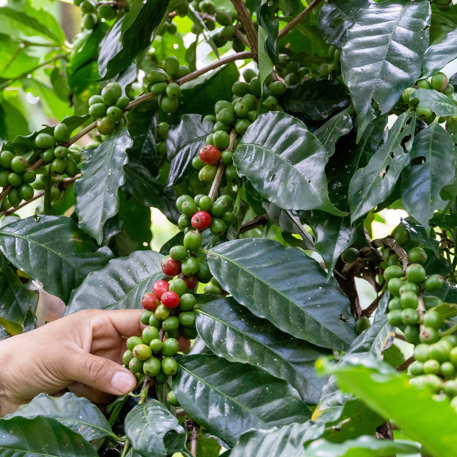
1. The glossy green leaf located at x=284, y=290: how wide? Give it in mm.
Just about 48 millimeters.
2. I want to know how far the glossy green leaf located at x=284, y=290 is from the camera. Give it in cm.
Estimated at 51.7 centimeters.
